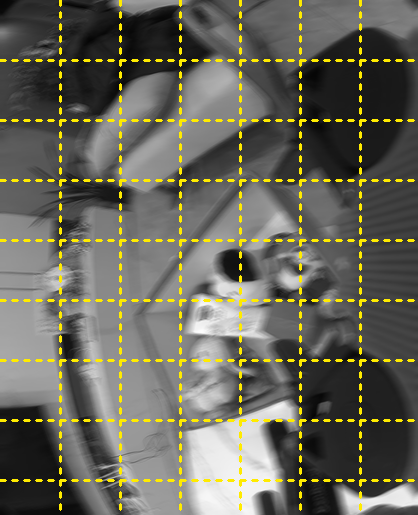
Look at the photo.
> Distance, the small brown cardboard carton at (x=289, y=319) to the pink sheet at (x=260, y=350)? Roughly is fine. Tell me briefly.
Estimated: 10 centimeters.
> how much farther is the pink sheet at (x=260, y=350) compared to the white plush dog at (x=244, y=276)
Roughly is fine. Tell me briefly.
That's about 4 centimeters.
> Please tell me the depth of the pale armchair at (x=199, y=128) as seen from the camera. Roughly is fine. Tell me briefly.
About 56 centimeters.
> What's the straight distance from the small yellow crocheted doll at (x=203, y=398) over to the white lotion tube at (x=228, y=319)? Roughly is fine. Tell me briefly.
Just about 12 centimeters.
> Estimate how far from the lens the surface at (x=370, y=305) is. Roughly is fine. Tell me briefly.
That's 5 centimeters.
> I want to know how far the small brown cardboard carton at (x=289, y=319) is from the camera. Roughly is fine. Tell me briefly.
Depth: 24 centimeters.
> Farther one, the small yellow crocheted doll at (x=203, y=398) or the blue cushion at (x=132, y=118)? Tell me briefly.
The blue cushion is deeper.
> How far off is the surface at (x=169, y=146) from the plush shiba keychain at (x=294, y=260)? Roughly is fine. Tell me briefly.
They're about 54 centimeters apart.
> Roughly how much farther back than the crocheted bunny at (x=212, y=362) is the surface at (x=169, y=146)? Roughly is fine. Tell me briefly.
It's 32 centimeters deeper.
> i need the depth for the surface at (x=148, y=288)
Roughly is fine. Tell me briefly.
It's roughly 133 centimeters from the lens.
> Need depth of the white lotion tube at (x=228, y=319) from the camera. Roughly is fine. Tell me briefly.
That's 31 centimeters.
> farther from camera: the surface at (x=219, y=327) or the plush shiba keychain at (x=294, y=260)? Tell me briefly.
the surface at (x=219, y=327)
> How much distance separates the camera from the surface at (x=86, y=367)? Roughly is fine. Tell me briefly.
120 centimeters.
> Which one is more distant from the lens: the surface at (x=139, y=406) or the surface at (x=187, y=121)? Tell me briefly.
The surface at (x=139, y=406), I'd say.
